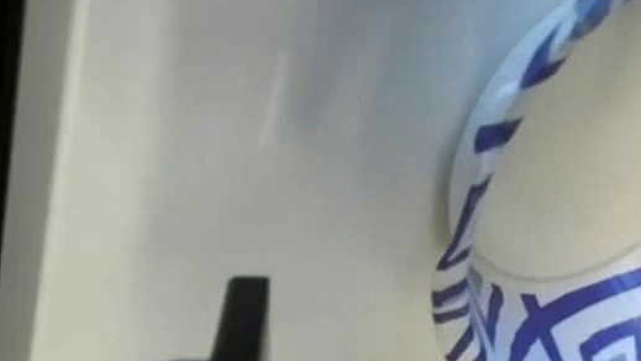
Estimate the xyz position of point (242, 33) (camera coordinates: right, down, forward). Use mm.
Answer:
(-17, -32, 198)

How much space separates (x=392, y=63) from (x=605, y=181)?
0.322 ft

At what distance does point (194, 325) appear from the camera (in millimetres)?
234

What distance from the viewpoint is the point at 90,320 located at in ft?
0.71

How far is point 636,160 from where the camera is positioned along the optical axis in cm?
28.5

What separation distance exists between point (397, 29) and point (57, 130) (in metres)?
0.08

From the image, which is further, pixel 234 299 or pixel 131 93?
pixel 131 93

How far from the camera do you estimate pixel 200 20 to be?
0.631ft

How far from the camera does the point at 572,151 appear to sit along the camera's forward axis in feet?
0.88

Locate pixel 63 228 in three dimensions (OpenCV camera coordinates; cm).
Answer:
(-5.7, 1.1, 20.1)

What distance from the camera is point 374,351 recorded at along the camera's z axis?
274mm

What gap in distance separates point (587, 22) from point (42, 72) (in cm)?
12.3

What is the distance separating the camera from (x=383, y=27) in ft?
0.70

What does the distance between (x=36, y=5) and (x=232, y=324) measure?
9.2 centimetres

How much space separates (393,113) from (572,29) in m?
0.05

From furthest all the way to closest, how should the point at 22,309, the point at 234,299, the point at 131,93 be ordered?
the point at 22,309 → the point at 131,93 → the point at 234,299

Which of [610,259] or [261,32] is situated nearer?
[261,32]

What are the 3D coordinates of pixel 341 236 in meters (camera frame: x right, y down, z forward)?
(0.006, 0.015, 0.243)

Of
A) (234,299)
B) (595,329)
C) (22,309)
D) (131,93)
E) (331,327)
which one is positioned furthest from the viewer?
(595,329)

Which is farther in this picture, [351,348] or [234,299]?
[351,348]

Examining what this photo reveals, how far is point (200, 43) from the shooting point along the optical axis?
0.20 metres

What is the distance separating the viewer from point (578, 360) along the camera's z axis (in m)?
0.29

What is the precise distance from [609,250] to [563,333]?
0.107 ft
